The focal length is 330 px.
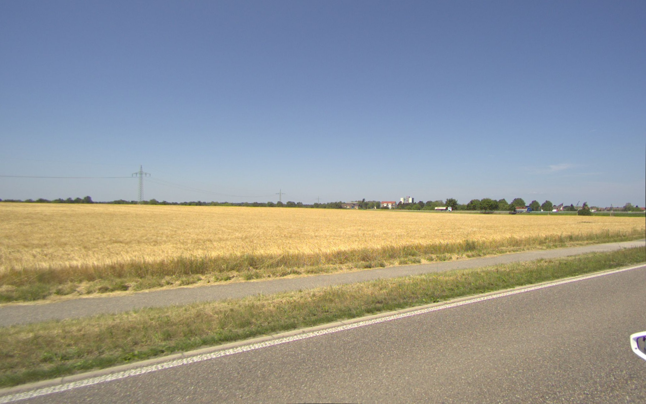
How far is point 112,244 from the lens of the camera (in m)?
11.6

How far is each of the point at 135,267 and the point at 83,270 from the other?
1227 mm

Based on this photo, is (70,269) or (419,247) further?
(419,247)

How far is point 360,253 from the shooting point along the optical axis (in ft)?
43.6

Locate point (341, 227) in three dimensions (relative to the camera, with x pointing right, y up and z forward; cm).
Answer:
(130, -180, 2742)

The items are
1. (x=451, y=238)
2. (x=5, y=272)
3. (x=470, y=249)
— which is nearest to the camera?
(x=5, y=272)

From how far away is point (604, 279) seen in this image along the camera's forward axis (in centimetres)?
710

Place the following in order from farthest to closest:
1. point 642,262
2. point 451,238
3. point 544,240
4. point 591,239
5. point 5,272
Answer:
1. point 591,239
2. point 544,240
3. point 451,238
4. point 642,262
5. point 5,272

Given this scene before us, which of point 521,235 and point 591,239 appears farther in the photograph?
point 591,239

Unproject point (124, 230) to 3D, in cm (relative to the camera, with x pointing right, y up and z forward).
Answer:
(-1266, -156, 2093)

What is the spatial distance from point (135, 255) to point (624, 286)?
1176cm

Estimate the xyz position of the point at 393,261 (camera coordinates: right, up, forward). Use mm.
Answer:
(2595, -2098, 12638)

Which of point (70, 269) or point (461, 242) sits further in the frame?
point (461, 242)

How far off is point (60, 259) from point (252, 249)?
16.9 ft

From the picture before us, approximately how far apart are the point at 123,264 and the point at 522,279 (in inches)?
402

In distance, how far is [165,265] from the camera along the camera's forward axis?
10058 millimetres

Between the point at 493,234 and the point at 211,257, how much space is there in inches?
598

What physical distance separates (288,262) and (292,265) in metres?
0.29

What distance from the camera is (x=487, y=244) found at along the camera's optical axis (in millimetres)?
17856

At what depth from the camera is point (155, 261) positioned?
9.91m

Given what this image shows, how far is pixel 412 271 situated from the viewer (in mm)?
9308

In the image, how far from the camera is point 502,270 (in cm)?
793

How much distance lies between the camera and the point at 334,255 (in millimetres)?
13018
